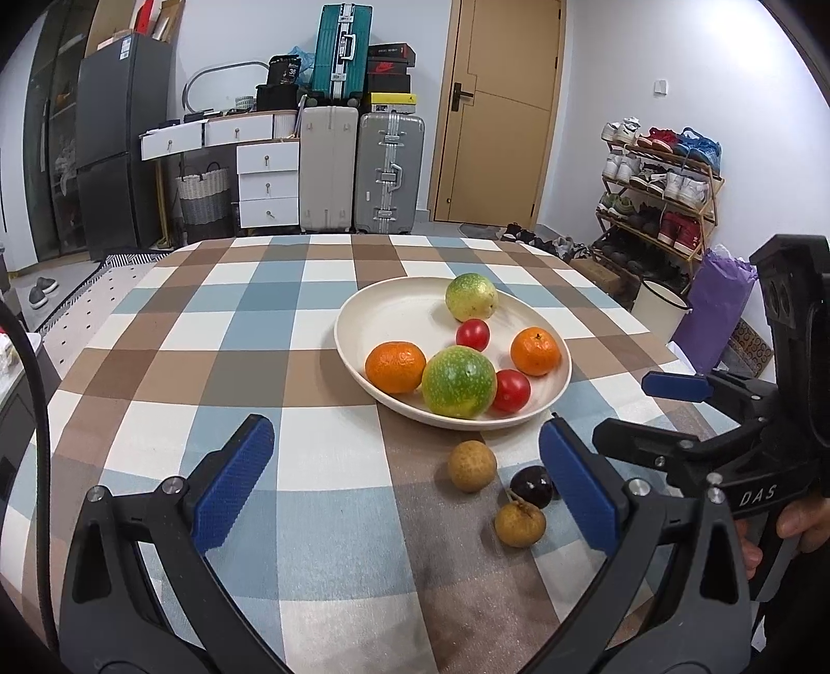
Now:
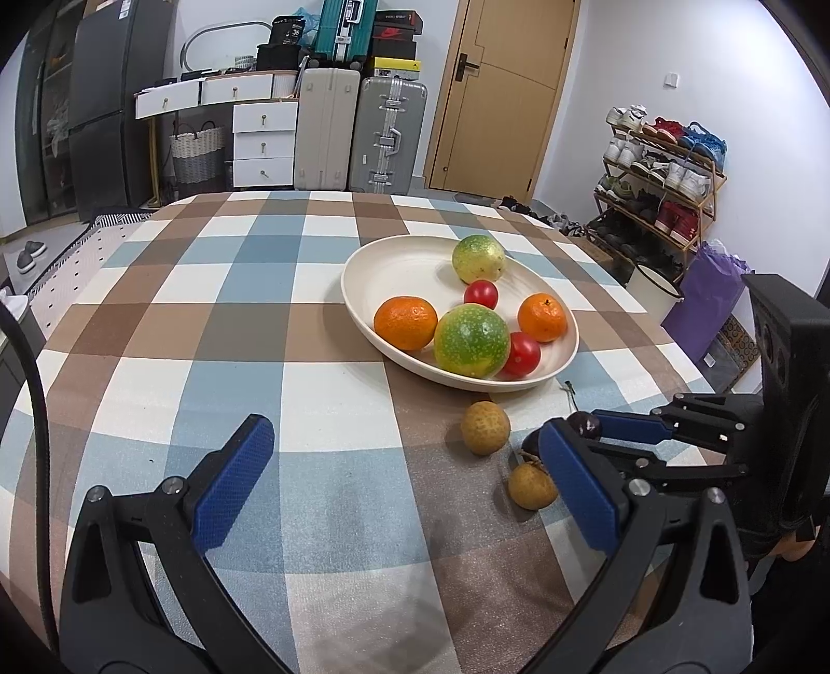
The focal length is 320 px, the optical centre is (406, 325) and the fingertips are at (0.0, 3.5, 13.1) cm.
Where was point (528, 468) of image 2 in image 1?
[512, 511]
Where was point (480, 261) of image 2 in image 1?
[471, 300]
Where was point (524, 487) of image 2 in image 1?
[508, 529]
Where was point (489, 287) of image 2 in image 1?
[480, 325]
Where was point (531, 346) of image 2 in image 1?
[520, 382]
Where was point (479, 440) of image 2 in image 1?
[464, 479]
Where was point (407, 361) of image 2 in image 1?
[395, 405]
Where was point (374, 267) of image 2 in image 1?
[368, 312]
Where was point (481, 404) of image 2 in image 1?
[467, 443]
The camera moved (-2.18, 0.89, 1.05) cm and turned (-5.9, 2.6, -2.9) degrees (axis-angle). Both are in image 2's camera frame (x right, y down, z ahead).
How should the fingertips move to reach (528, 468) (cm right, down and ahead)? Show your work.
Match in image 1: (512, 511)
Lens distortion: large, but it mostly cancels out here
Corrected for the turn = (512, 511) rotated by (5.9, -2.6, 2.9) degrees = (483, 472)
Disparity in x = 483 - 528 = -45 px
Pixels from centre = 483 - 406 = 77 px
Depth = (focal length × move right - pixels from centre × move ahead) / disparity = (320 × (-2.18) - 77 × 1.05) / (-45) = (-697.6 - 80.85) / (-45) = -778.45 / (-45) = 17.3 cm
Right of the camera ≈ 7.5 cm
Down from the camera ≈ 8.9 cm
From the fingertips = (right, down, depth) - fingertips = (7.5, 8.9, 17.3) - (0.0, 3.5, 13.1) = (7.5, 5.4, 4.2) cm
If I closed now, would that point be between the fingertips? no
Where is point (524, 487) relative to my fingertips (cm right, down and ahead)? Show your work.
Match in image 1: (508, 529)
Lens distortion: large, but it mostly cancels out here
Corrected for the turn = (508, 529) rotated by (5.9, -2.6, 2.9) degrees = (478, 487)
Disparity in x = 478 - 524 = -46 px
Pixels from centre = 478 - 406 = 72 px
Depth = (focal length × move right - pixels from centre × move ahead) / disparity = (320 × (-2.18) - 72 × 1.05) / (-46) = (-697.6 - 75.6) / (-46) = -773.2 / (-46) = 16.8 cm
Right of the camera ≈ 7.2 cm
Down from the camera ≈ 9.9 cm
From the fingertips = (right, down, depth) - fingertips = (7.2, 9.9, 16.8) - (0.0, 3.5, 13.1) = (7.2, 6.4, 3.7) cm
If I closed now, would that point be between the fingertips? no
